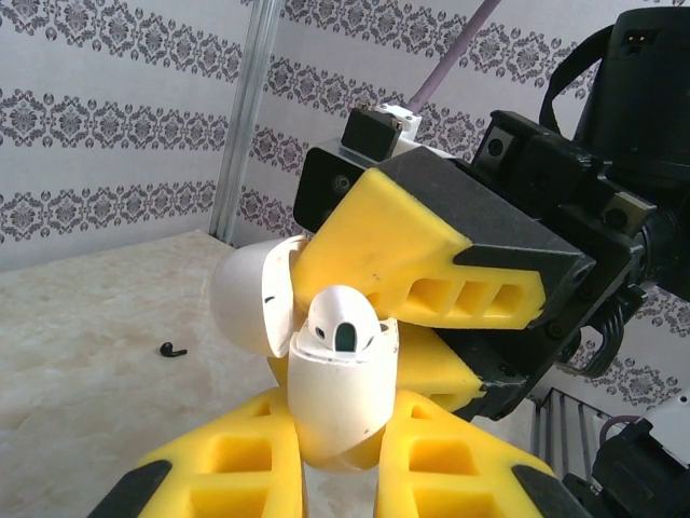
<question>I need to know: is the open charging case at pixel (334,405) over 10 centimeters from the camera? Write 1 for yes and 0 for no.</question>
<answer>0</answer>
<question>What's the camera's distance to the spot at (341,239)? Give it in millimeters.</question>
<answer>99 millimeters</answer>
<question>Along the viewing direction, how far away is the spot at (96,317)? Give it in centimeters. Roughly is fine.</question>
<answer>54 centimeters</answer>
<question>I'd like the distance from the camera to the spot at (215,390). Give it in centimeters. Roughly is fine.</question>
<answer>49 centimeters</answer>
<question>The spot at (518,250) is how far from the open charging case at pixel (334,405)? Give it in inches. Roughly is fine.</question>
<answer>2 inches</answer>
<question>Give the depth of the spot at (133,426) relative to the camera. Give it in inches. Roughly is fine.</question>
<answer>16 inches</answer>
